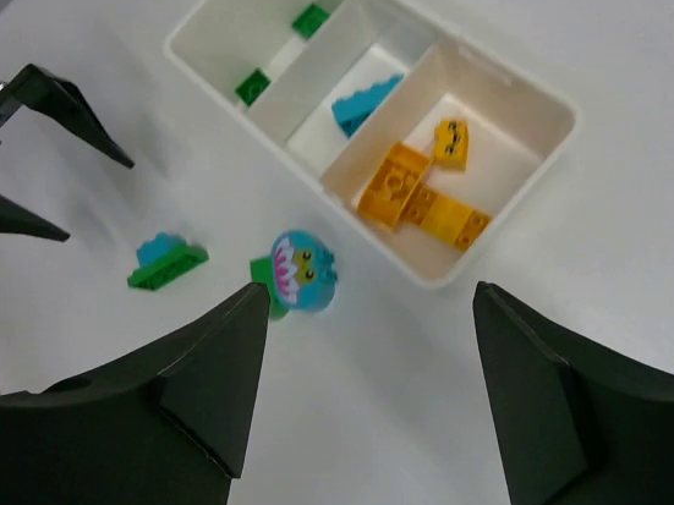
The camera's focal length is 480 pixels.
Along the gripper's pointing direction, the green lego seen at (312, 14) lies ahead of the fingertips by 0.364 m.
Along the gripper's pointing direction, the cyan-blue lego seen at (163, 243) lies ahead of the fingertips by 0.180 m.
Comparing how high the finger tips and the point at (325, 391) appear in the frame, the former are higher.
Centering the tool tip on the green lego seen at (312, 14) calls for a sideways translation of 0.057 m left.
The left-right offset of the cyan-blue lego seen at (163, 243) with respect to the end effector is 0.183 m left.
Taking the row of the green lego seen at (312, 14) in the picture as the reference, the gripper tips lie below it.
